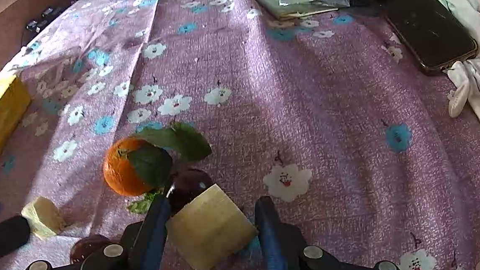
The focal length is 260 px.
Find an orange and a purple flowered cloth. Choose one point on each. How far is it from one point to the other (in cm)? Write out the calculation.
Orange: pixel (119, 174), depth ~ 13.9 cm
Purple flowered cloth: pixel (317, 113), depth ~ 15.4 cm
Difference across the image ~ 12.5 cm
Depth difference = 15.4 - 13.9 = 1.5 cm
Total distance = sqrt(difference across the image**2 + depth difference**2) = sqrt(12.5**2 + 1.5**2) = 12.6 cm
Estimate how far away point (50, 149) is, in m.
0.21
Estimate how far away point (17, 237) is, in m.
0.10
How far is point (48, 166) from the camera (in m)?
0.19
